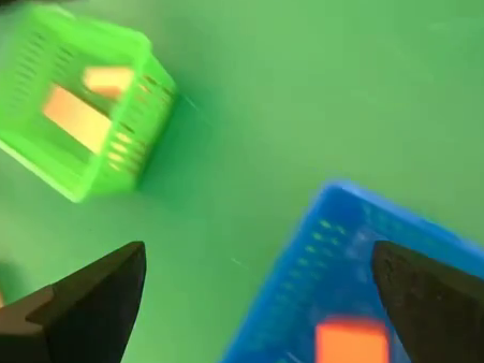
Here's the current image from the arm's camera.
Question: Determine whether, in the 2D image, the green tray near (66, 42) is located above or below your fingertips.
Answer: Above.

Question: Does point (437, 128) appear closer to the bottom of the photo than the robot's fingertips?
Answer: No.

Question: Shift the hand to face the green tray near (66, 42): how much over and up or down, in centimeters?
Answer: 14.6 cm left, 7.4 cm up.

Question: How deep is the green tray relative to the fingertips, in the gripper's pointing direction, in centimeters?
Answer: Approx. 22.9 cm.

